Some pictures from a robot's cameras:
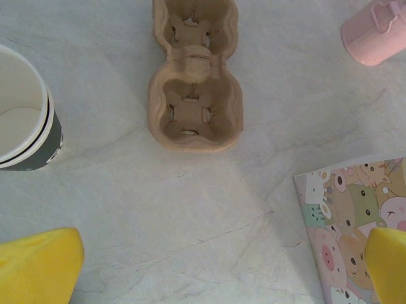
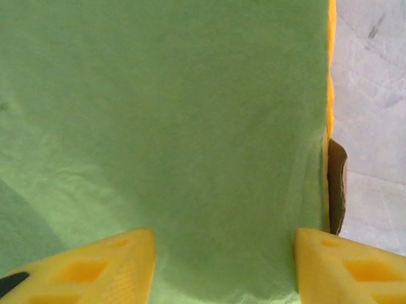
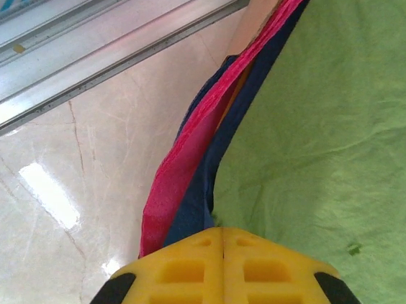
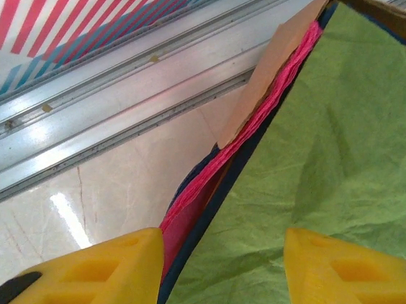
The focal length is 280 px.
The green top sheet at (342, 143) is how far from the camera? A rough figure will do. 4 in.
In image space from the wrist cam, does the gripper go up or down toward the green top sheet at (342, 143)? Up.
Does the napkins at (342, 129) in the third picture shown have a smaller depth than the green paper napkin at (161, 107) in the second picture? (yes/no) Yes.
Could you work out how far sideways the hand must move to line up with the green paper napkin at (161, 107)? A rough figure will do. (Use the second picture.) Left: 1 in.
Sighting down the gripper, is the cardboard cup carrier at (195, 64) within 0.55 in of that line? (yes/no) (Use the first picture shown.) No.
